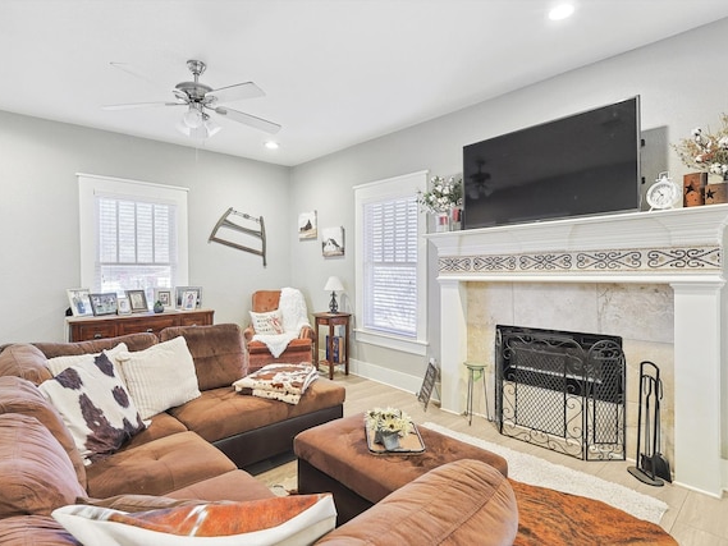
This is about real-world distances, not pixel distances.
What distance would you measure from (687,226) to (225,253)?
4829mm

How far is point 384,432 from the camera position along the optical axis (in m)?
1.98

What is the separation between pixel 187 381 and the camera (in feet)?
8.62

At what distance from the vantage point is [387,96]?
11.7 ft

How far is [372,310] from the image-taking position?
4.87m

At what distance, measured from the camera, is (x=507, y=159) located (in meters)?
3.30

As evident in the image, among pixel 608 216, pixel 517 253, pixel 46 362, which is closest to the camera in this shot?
pixel 46 362

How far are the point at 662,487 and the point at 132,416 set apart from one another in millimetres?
3191

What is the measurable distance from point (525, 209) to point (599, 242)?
2.02 ft

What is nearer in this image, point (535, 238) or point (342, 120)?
point (535, 238)

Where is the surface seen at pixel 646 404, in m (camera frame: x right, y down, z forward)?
(1.85, 0.86, 2.59)

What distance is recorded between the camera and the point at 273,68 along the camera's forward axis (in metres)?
3.05

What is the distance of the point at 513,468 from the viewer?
2677 mm

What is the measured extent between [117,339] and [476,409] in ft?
9.97

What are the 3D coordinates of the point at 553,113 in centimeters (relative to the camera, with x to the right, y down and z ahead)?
(154, -131, 321)

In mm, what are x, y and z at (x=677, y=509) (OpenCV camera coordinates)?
(1770, 1337, 2235)

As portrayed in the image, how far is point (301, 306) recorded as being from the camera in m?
5.27

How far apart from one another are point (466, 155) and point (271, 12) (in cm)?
198

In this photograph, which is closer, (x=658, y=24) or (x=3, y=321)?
(x=658, y=24)

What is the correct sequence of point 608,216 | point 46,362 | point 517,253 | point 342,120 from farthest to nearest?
point 342,120, point 517,253, point 608,216, point 46,362

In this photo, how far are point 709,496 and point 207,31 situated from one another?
424 centimetres

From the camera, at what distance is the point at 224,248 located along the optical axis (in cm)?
530
